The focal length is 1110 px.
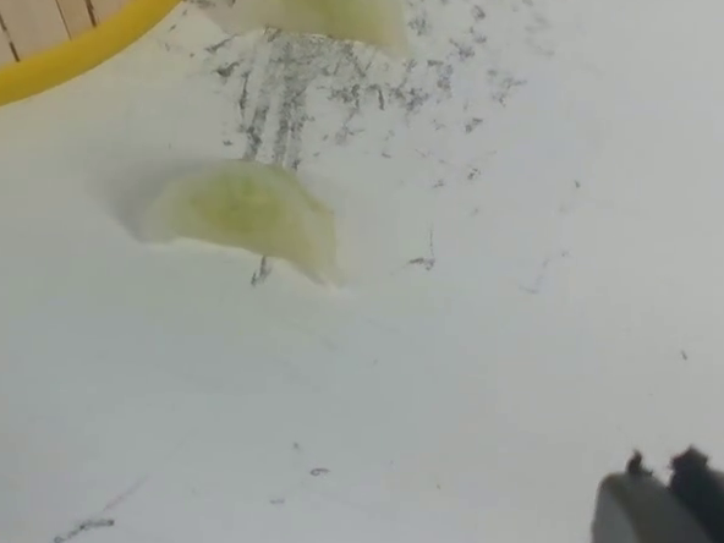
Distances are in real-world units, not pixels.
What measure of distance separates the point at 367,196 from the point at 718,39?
0.410 feet

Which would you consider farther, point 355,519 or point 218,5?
point 218,5

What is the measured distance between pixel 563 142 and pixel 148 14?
0.484ft

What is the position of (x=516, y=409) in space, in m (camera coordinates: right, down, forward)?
(0.041, 0.037, 0.305)

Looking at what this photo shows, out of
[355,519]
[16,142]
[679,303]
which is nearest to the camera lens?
[355,519]

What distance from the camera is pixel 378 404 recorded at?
0.307 m

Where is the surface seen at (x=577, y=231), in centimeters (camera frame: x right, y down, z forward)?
(6.2, -1.2, 33.5)

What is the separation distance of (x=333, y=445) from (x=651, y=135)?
0.140 m

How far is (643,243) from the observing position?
1.088ft

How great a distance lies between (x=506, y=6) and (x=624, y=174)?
0.078 m

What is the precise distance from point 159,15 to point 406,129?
10.1cm

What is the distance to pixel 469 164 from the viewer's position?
1.149 ft

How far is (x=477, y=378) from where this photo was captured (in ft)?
1.018

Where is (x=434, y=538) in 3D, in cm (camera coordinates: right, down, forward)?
(1.8, 6.8, 28.6)

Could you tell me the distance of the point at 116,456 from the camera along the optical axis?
0.300 meters

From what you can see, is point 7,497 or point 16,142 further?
point 16,142

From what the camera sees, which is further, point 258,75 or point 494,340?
point 258,75

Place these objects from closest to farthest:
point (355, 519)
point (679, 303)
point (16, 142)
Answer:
point (355, 519) < point (679, 303) < point (16, 142)

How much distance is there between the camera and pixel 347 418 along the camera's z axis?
11.99 inches

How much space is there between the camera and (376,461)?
298 mm

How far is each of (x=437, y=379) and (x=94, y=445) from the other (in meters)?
0.097

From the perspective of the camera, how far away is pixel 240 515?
0.953 ft

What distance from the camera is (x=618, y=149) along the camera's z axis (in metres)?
0.351
